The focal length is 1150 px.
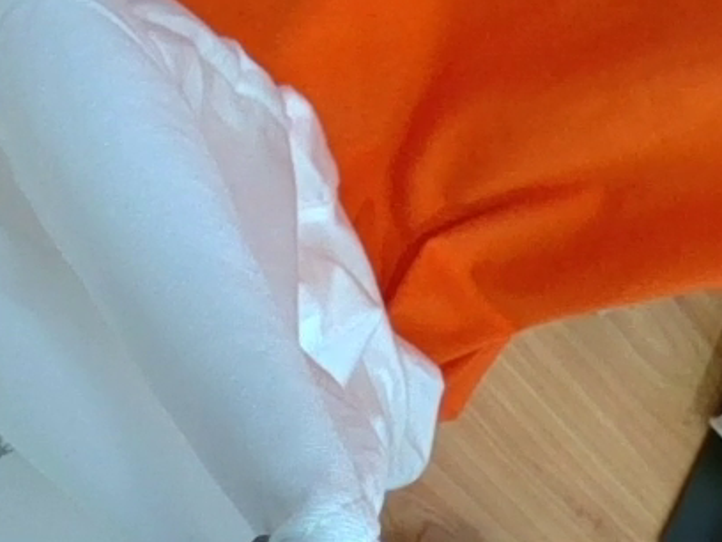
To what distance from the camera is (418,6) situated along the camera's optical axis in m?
0.454

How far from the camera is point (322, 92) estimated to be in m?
0.448

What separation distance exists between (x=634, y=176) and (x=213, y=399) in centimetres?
34.6

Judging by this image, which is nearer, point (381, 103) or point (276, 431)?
point (276, 431)

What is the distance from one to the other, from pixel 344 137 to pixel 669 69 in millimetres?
136

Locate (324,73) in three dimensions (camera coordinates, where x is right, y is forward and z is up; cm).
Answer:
(-1.4, 44.1, 7.2)

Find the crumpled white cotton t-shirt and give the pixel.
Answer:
(89, 305)

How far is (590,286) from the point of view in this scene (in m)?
0.481

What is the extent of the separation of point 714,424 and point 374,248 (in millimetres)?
285

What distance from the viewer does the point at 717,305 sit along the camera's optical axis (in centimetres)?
71.6

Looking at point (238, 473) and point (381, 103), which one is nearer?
point (238, 473)

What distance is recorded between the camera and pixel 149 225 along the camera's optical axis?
153 millimetres

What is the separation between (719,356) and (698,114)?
0.338 metres

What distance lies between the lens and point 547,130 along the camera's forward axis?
0.450m

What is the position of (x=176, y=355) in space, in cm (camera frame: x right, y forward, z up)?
(-2.3, 14.4, -1.1)

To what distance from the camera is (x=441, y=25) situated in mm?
460

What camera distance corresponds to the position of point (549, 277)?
49.7 centimetres
